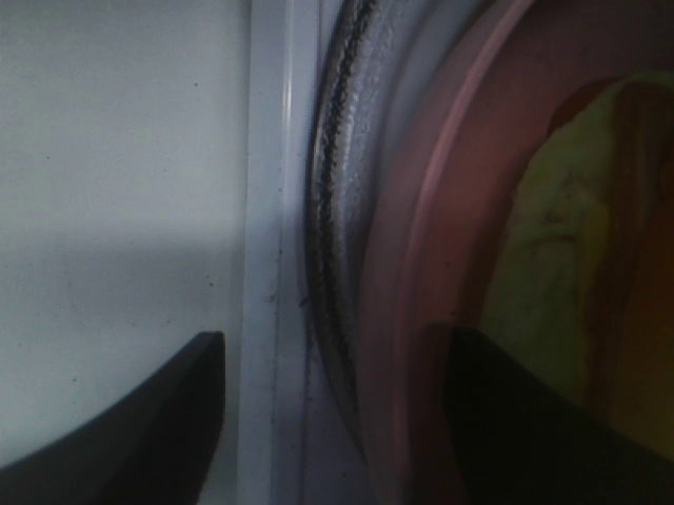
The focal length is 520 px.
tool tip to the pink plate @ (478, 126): 7 centimeters
